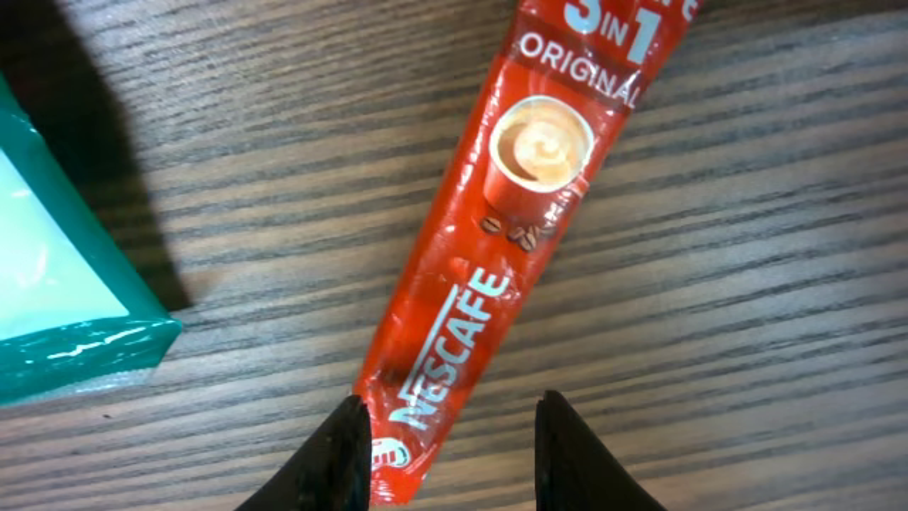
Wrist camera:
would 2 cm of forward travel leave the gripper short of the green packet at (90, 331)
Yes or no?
No.
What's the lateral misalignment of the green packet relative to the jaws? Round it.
Should be 8 cm to the left.
